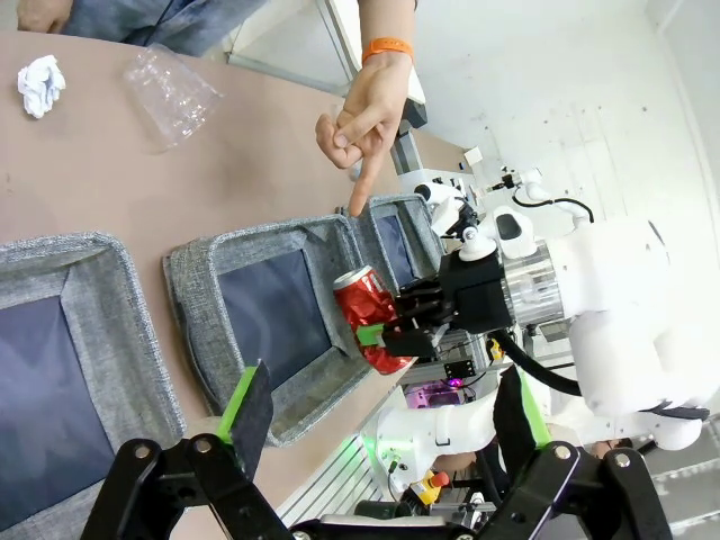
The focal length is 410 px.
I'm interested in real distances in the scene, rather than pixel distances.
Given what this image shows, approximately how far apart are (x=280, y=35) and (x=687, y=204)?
341.4cm

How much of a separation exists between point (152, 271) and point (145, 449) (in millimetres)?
336

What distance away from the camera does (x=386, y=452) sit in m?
0.883

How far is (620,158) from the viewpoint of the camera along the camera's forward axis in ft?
9.509

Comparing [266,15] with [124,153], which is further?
[266,15]

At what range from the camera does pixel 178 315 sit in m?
0.386

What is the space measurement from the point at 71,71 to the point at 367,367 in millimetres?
532

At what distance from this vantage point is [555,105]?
3.015 metres

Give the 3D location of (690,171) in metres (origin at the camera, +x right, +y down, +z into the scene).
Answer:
(2.783, -0.895, 2.637)

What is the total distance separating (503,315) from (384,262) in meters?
0.312

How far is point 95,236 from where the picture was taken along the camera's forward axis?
0.825 feet

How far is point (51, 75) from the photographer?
0.264m

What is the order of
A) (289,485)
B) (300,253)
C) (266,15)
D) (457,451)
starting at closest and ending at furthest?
1. (289,485)
2. (300,253)
3. (457,451)
4. (266,15)

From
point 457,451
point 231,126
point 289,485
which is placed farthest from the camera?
point 457,451

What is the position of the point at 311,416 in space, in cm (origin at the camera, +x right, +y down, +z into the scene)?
(-6.3, 16.0, 44.3)

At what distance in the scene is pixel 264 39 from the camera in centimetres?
134.1

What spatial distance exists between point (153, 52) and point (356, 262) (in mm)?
411

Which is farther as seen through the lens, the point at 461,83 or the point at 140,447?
the point at 461,83

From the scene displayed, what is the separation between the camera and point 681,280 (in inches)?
113.59

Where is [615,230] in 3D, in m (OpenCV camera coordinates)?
(0.250, -0.046, 0.355)

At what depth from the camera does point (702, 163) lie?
8.402ft

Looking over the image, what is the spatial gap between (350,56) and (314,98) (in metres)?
0.434

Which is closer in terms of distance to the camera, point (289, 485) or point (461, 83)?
point (289, 485)
